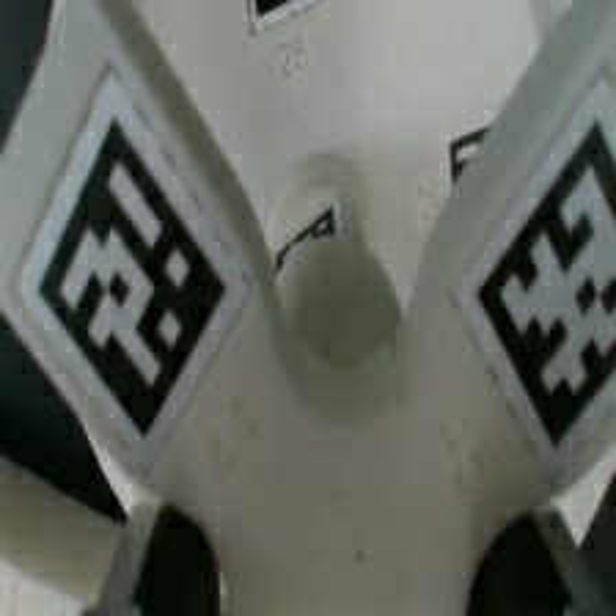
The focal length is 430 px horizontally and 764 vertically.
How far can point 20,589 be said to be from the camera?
6.90 inches

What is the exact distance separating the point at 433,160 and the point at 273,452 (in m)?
0.12

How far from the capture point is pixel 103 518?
0.20 metres

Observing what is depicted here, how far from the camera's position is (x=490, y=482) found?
0.06 metres

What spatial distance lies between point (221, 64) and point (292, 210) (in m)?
0.05

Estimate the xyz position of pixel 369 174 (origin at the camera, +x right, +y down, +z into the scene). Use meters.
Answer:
(0.022, -0.027, 0.165)

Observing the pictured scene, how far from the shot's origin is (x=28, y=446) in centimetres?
19.2

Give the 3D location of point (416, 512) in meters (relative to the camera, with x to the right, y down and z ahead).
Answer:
(0.015, 0.017, 0.064)

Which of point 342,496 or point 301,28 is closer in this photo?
point 342,496

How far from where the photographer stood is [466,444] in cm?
6.1

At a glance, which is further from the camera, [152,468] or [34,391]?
[34,391]

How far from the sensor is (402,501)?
6.3cm

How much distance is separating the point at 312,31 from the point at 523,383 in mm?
118

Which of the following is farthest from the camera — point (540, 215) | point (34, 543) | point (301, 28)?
point (34, 543)

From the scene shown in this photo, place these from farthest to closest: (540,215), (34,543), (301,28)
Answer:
(34,543)
(301,28)
(540,215)

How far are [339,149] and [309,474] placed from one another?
0.11 m

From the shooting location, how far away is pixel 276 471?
62 mm

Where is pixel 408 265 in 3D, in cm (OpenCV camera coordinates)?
(3.3, -0.7, 14.7)

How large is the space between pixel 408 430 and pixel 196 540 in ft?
0.10

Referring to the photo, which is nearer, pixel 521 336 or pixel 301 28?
pixel 521 336

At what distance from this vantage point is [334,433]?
6.1 cm

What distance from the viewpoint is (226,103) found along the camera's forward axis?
0.526ft
